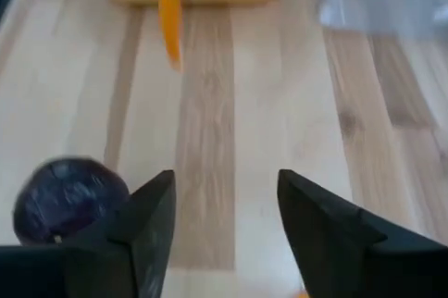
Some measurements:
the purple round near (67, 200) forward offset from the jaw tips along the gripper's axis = 0.04m
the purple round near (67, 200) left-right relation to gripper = left
